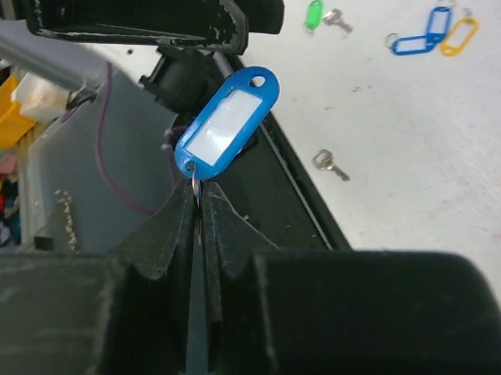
Query: If this photo were turned upside down, which would then appear lower in it: the tag at (234, 112) or the small silver key at (331, 18)?
Result: the small silver key
Query: Measuring how far the small silver key at (331, 18) is from the tag at (234, 112), with the tape's end hooked on the small silver key at (331, 18), which way does the tape run across the photo: right or left?
Result: left
Query: Loading items starting from the right side of the image, is the tag at (234, 112) loaded before or after the small silver key at (331, 18)?
Result: after
Query: If a grayscale depth render shows close things white and distant things black, which would be whiter, the tag at (234, 112) or the small silver key at (331, 18)?
Result: the tag
Query: In 'the small silver key at (331, 18) is ___ the camera than the tag at (234, 112)', which phrase, closer to or farther from, would make the sentence wrong?
Result: closer to
